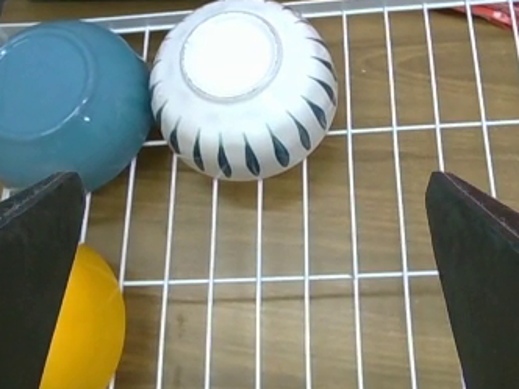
i need the depth for the blue bowl at [58, 103]
I need it in centimetres.
Answer:
34.1
I need the width of the white bowl at [241, 77]. I need it in centimetres.
Answer:
10.3
How far would I have to move to get from the white bowl at [241, 77] to the rack at [291, 338] in a straight line in centimetres?
Answer:
16.0
Can you tell me whether the yellow bowl at [85, 350] or the rack is closer to the camera?
Answer:
yellow bowl
